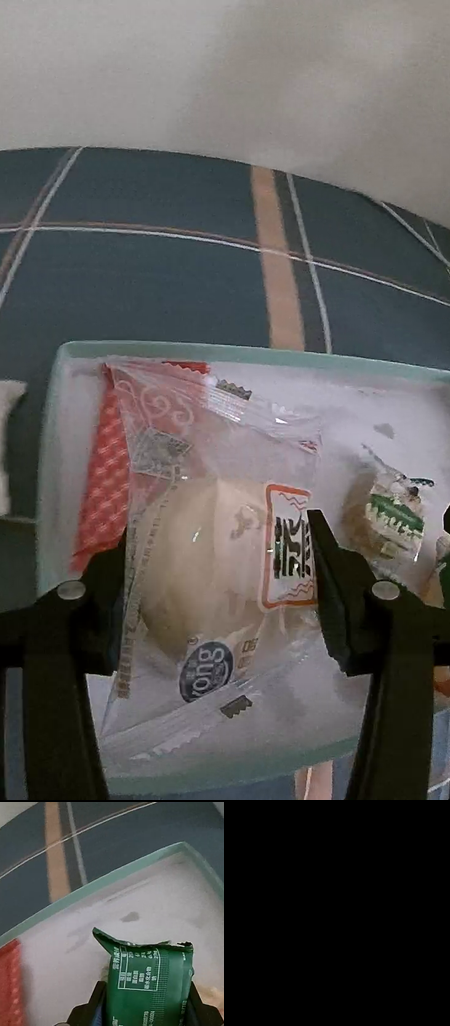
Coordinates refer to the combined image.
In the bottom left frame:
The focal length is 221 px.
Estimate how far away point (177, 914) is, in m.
0.205
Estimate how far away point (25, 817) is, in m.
0.333
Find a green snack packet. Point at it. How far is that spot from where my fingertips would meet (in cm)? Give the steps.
Where the fingertips would meet: at (141, 986), depth ≈ 12.9 cm
Green snack packet: at (147, 999), depth ≈ 10.1 cm
Forward = object depth − fingertip depth = 10.1 − 12.9 = -2.8 cm
Right of the fingertips ≈ 0.3 cm
Down from the fingertips ≈ -0.1 cm
Distance = √(forward² + right² + down²) = √((-2.8)² + 0.3² + (-0.1)²) = 2.8 cm
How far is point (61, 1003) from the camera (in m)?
0.200
